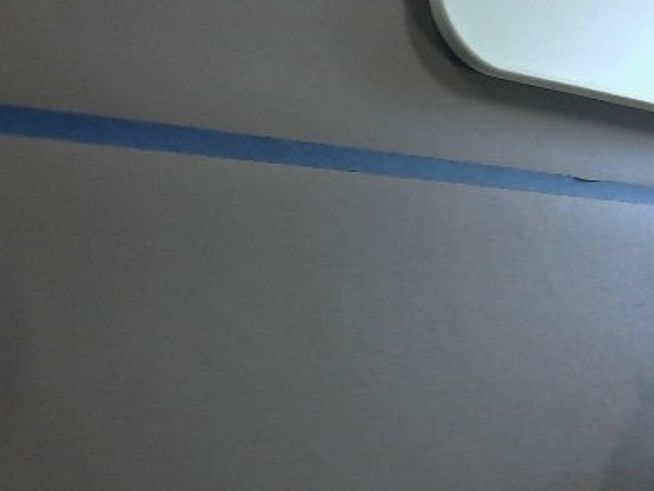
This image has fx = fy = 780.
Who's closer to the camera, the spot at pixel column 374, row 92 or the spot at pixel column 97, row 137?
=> The spot at pixel column 97, row 137.
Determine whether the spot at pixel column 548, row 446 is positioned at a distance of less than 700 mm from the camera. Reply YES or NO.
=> YES.
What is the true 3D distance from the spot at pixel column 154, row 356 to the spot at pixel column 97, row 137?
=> 75 mm.
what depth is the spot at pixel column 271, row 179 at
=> 291 mm.
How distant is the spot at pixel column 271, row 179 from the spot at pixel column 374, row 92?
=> 64 mm.
